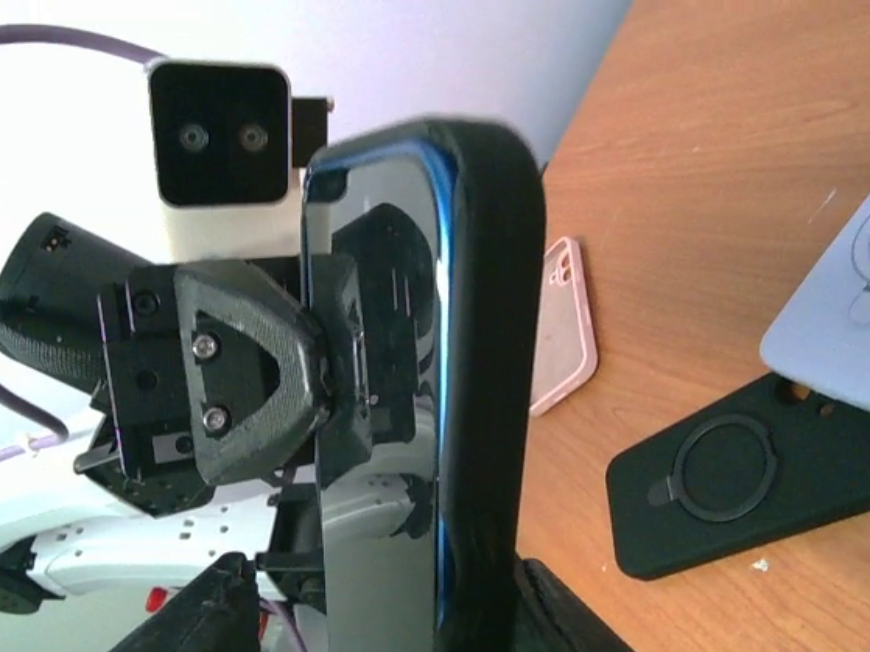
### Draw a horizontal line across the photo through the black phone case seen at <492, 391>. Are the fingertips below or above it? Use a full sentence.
In the photo, the fingertips are below the black phone case seen at <492, 391>.

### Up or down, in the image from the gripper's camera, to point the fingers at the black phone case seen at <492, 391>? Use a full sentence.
To be aimed dead at the black phone case seen at <492, 391>, I should move in my camera view up.

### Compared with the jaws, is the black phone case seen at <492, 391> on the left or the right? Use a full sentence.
The side of the gripper that the black phone case seen at <492, 391> is on is the right.

